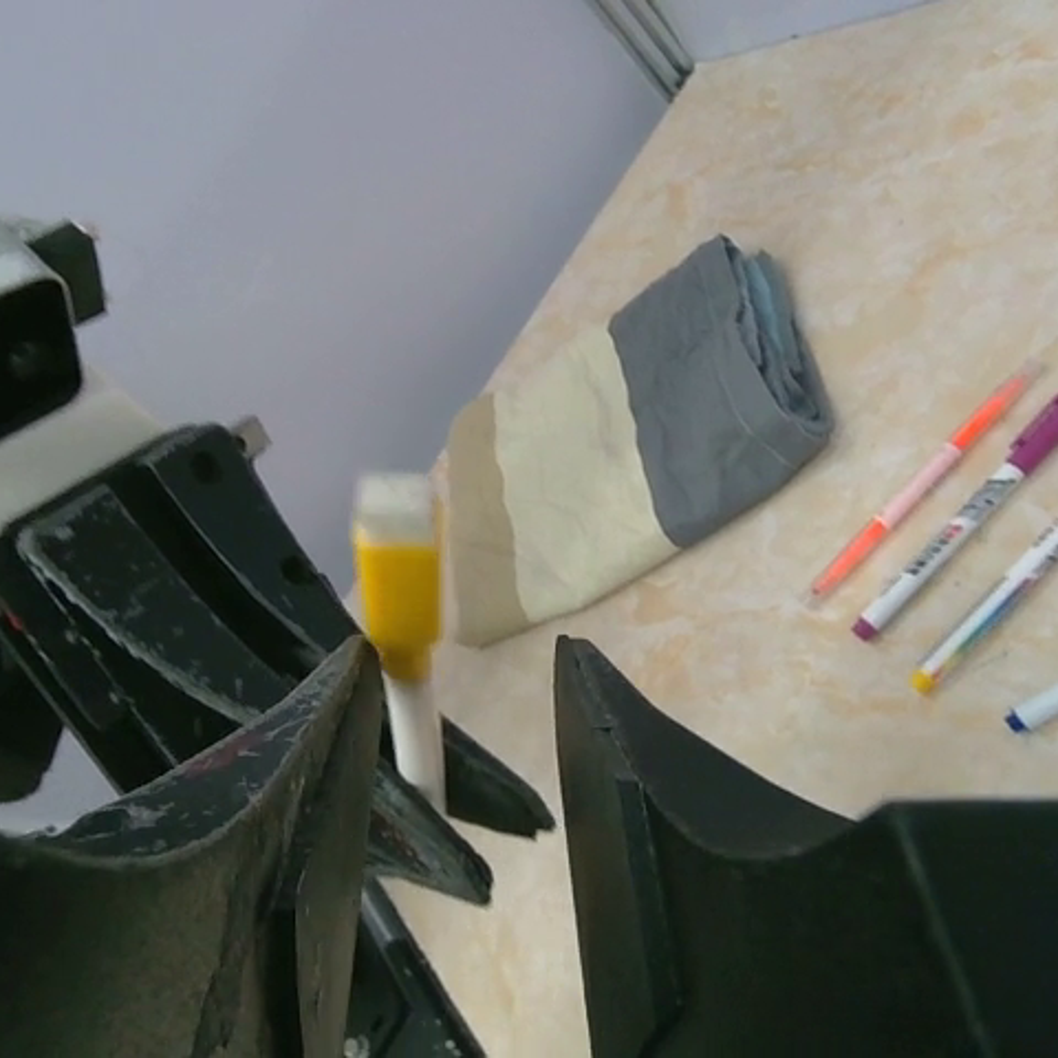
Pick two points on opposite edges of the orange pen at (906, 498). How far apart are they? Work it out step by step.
True size ≈ 15.1 cm
Edges: (811, 598), (1037, 362)
Size in the image = sqrt((1037 - 811)^2 + (598 - 362)^2) = 327 px
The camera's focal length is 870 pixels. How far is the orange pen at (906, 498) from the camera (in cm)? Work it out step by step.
Depth = focal length * true size / size in the image = 870 * 15.1 / 327 = 40.2 cm
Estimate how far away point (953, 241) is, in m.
0.473
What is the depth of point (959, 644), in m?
0.355
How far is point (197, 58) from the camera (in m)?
0.661
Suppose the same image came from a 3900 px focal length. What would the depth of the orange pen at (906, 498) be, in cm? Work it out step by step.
Depth = focal length * true size / size in the image = 3900 * 15.1 / 327 = 180.1 cm
